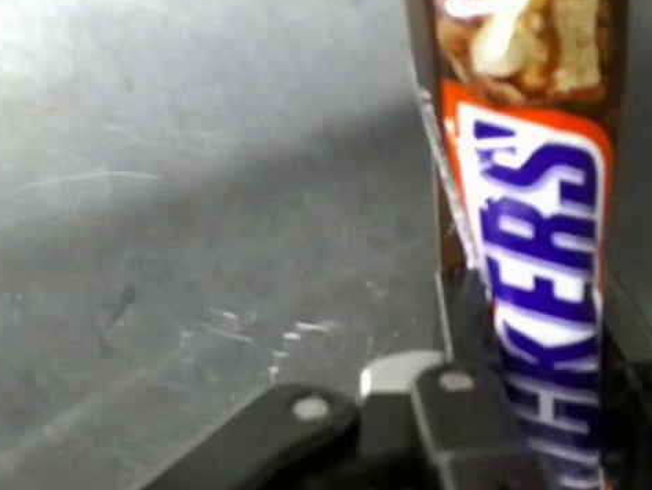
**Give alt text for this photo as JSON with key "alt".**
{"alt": "A Snickers bar at a black gripper, above a scratched grey surface"}

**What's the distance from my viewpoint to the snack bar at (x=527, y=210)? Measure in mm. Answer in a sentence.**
The depth of the snack bar at (x=527, y=210) is 136 mm.

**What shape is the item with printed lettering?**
Long and narrow

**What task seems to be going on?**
Picking up or holding a Snickers bar

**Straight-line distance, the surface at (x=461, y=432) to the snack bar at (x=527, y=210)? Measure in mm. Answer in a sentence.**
Measured in 3D, the distance from the surface at (x=461, y=432) to the snack bar at (x=527, y=210) is 36 mm.

